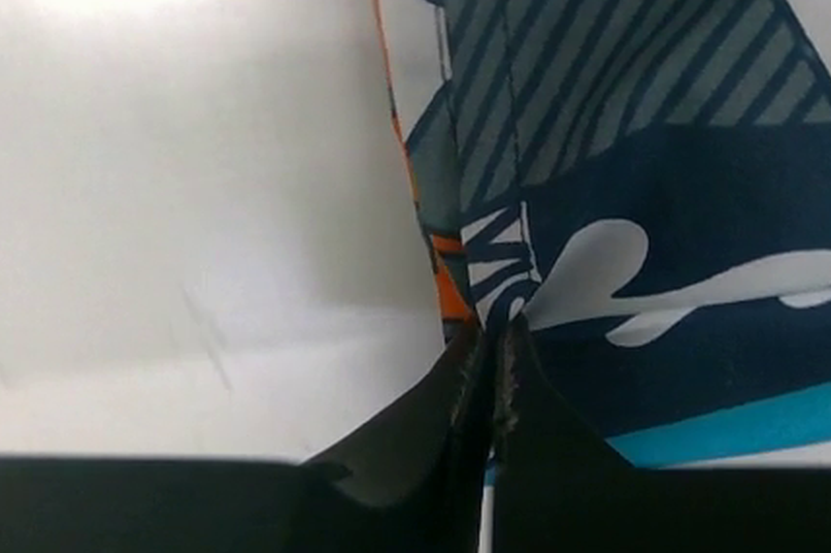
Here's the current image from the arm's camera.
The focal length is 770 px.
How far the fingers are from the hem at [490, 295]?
~0.9 cm
